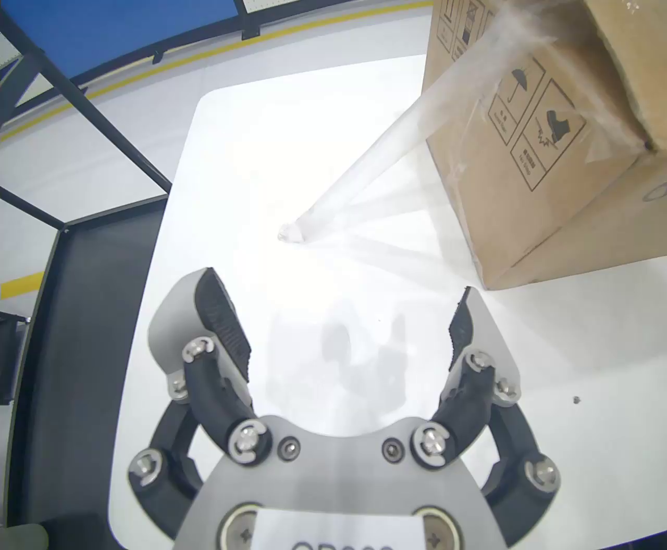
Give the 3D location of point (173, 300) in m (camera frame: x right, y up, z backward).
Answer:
(-0.061, -0.009, -0.090)

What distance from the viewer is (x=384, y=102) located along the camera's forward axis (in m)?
0.340

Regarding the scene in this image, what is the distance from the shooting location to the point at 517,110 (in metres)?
0.139

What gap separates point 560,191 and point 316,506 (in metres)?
0.168

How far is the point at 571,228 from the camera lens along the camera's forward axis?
129 mm

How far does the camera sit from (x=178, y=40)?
1.663 meters

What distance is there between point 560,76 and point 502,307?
6.79 inches

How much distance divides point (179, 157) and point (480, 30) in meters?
1.505

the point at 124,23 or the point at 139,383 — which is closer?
the point at 139,383

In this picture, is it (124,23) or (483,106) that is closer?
(483,106)

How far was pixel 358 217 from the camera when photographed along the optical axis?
0.274 metres

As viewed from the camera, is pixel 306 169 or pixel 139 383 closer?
pixel 139 383

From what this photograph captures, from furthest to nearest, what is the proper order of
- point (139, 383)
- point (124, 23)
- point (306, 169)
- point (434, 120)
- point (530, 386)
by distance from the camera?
point (124, 23) > point (306, 169) > point (139, 383) > point (530, 386) > point (434, 120)

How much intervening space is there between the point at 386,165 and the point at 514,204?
0.092 metres

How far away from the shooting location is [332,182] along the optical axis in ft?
0.978

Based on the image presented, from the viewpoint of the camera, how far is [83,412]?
1.301 ft

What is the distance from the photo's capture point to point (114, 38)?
155.4 cm

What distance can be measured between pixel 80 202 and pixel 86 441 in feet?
4.404

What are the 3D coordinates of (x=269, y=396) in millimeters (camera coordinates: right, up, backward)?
(-61, -107, -216)

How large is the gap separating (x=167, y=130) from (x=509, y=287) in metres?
1.814

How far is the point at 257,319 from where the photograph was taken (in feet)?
0.802

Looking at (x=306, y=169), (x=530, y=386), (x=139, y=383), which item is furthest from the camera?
(x=306, y=169)

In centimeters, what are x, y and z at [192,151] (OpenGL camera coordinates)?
(-21.6, 18.2, -35.5)
